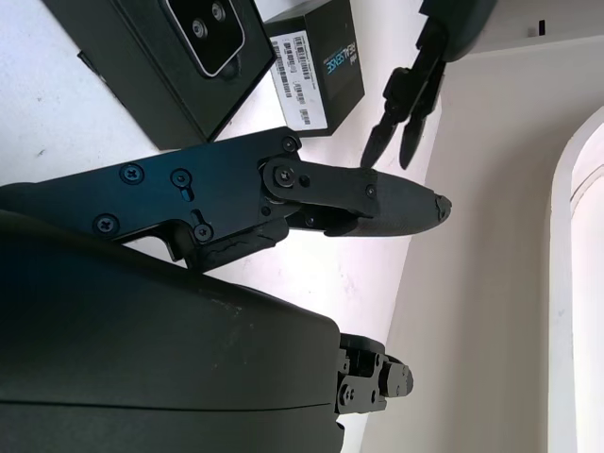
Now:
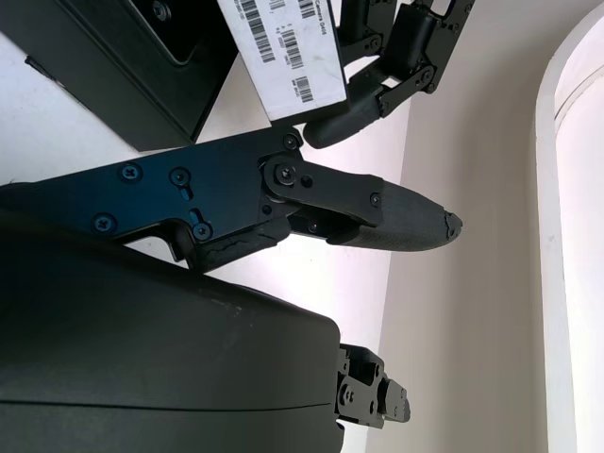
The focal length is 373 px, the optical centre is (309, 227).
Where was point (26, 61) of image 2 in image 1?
[78, 55]
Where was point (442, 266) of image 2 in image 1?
[446, 329]
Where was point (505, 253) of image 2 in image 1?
[512, 324]
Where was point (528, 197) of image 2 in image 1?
[540, 270]
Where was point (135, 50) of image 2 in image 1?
[170, 55]
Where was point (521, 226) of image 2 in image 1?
[531, 298]
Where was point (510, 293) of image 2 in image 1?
[514, 368]
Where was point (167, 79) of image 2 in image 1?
[194, 86]
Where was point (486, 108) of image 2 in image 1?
[504, 178]
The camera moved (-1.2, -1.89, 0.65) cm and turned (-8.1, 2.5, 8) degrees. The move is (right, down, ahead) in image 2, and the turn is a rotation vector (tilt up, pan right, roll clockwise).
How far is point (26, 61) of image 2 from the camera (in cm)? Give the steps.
Same point in image 1: (78, 55)
Lens distortion: small
With the camera's turn undone = (78, 55) rotated by (8.1, -2.5, -8) degrees = (8, 20)
Disparity in y = 20 - 61 = -41 px
Pixels from centre = 20 - 227 = -207 px
Depth = (focal length × move down - pixels from centre × move ahead) / disparity = (373 × (-1.89) - (-207) × 0.65) / (-41) = (-704.97 - (-134.55)) / (-41) = -570.42 / (-41) = 13.9 cm
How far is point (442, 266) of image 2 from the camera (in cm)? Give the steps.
Same point in image 1: (446, 329)
Lens distortion: small
With the camera's turn undone = (446, 329) rotated by (8.1, -2.5, -8) degrees = (433, 255)
Disparity in y = 255 - 266 = -11 px
Pixels from centre = 255 - 227 = 28 px
Depth = (focal length × move down - pixels from centre × move ahead) / disparity = (373 × (-1.89) - 28 × 0.65) / (-11) = (-704.97 - 18.2) / (-11) = -723.17 / (-11) = 65.7 cm
